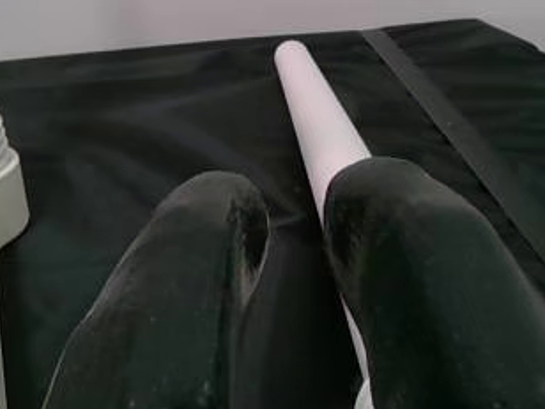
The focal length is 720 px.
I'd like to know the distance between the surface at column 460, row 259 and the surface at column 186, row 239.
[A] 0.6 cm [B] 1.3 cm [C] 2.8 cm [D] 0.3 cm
C
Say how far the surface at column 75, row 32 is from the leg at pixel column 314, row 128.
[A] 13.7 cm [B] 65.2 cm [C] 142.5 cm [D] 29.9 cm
D
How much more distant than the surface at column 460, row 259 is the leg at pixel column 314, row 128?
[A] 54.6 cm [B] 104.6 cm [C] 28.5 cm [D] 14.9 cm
C
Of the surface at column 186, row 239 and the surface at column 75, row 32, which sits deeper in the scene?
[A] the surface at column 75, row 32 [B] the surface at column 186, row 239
A
